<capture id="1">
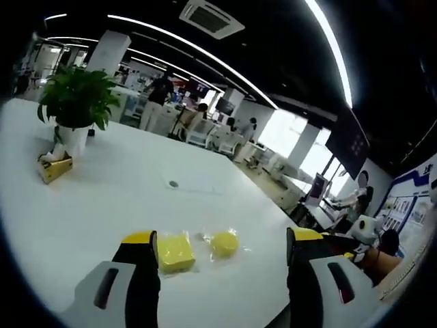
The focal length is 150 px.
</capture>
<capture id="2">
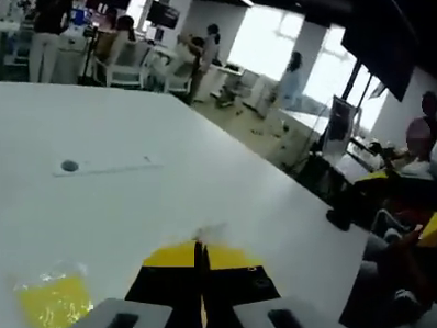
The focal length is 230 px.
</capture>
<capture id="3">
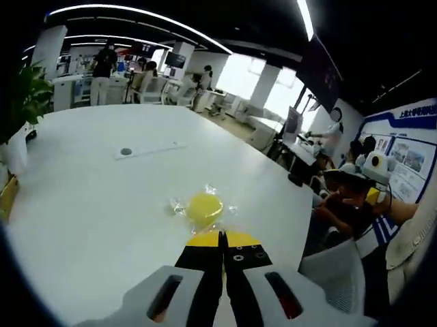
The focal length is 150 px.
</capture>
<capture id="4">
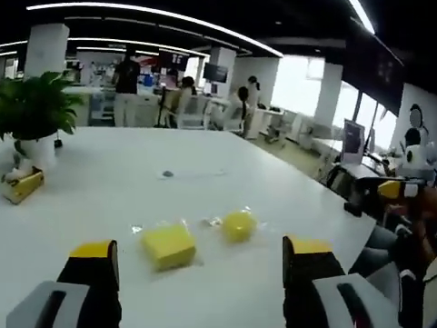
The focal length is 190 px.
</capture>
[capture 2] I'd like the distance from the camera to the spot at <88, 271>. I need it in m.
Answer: 0.3 m
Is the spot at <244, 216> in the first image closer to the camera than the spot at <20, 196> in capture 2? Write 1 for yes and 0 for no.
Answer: 0
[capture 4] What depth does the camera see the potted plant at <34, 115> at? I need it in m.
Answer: 0.3 m
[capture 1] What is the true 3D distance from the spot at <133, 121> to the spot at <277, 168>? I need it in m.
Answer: 4.8 m
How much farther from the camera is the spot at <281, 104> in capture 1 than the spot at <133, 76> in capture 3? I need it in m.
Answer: 3.1 m
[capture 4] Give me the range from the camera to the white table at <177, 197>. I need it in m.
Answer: 0.5 m
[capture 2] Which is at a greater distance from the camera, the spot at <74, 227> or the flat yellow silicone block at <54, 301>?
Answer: the spot at <74, 227>
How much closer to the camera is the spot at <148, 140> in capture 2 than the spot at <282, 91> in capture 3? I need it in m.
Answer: 3.5 m
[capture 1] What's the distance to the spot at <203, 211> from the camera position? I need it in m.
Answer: 0.5 m
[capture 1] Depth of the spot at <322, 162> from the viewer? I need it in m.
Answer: 4.0 m
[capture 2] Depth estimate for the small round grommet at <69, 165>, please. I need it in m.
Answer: 0.4 m
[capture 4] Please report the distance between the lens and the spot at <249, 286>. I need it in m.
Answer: 0.3 m
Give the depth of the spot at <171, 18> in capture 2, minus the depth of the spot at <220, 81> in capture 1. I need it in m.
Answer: -3.1 m
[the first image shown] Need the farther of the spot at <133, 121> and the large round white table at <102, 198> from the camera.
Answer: the spot at <133, 121>
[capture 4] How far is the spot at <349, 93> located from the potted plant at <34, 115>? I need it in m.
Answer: 5.5 m
